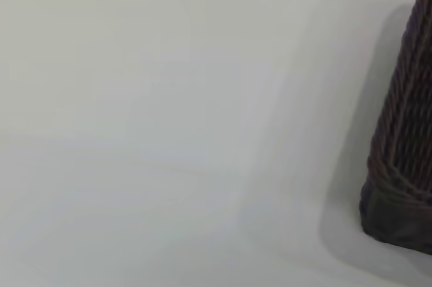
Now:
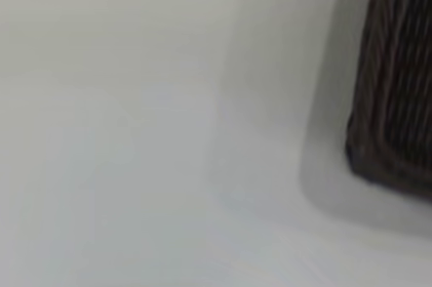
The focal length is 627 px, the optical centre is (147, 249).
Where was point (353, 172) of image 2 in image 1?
[364, 232]
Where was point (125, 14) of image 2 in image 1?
[186, 97]
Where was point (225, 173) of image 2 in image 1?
[254, 219]
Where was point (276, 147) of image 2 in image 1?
[300, 205]
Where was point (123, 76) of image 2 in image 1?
[178, 138]
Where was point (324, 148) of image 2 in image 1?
[341, 211]
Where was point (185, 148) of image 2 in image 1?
[222, 195]
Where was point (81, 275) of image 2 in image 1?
[117, 282]
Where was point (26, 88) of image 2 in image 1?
[97, 136]
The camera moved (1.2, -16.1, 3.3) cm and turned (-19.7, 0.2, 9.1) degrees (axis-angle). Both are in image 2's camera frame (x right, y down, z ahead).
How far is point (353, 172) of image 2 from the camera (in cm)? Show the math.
Match in image 1: (364, 232)
Lens distortion: small
Without the rotation = (364, 232) rotated by (19.7, -0.2, -9.1) degrees = (355, -32)
Parallax in y = -32 − 172 = -204 px
Pixels from centre = -32 − 249 = -281 px
Depth = (focal length × move down − pixels from centre × move ahead) / parallax = (627 × (-16.1) − (-281) × 3.3) / (-204) = (-10094.7 − (-927.3)) / (-204) = -9167.4 / (-204) = 44.9 cm
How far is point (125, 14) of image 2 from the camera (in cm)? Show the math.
Match in image 1: (186, 97)
Lens distortion: small
Without the rotation = (186, 97) rotated by (19.7, -0.2, -9.1) degrees = (142, -167)
Parallax in y = -167 − 14 = -181 px
Pixels from centre = -167 − 249 = -416 px
Depth = (focal length × move down − pixels from centre × move ahead) / parallax = (627 × (-16.1) − (-416) × 3.3) / (-181) = (-10094.7 − (-1372.8)) / (-181) = -8721.9 / (-181) = 48.2 cm
